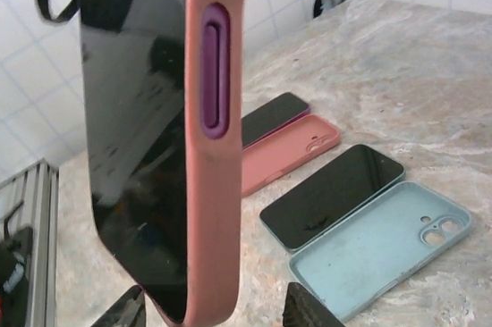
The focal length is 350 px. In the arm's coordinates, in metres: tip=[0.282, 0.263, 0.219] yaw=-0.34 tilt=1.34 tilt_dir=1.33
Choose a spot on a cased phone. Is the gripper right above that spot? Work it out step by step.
Cased phone: at (156, 129)
Where the gripper would land: (216, 302)
Error right in the image ≈ 0.007 m (as if seen from straight overhead; perspective puts the point's pixel left of the landing spot)
Error up in the image ≈ 0.009 m
Image right, in the arm's axes = (cos(yaw), sin(yaw)) = (cos(-0.34), sin(-0.34)) = (0.943, -0.333)
Image up, in the arm's axes = (-sin(yaw), cos(yaw)) = (0.333, 0.943)
Move = error right · image right + error up · image up = 0.007 · (0.943, -0.333) + 0.009 · (0.333, 0.943) = (0.010, 0.006) m
New position = tip + move = (0.282, 0.263) + (0.010, 0.006) = (0.292, 0.269) m
Distance to move = √(0.010² + 0.006²) = 0.012 m
Lined up (within 0.02 m)? 0.012 < 0.02, so yes
